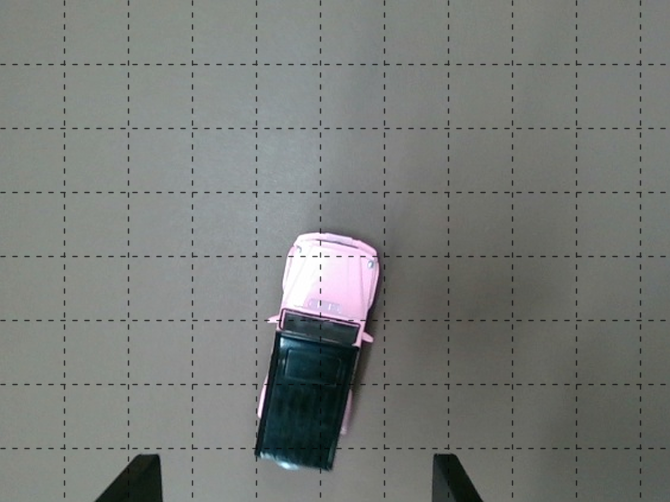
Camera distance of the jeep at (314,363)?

Approx. 23.7 cm.

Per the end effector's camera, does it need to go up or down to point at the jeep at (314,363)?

Up.

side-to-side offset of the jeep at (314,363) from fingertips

Right 0.4 cm.

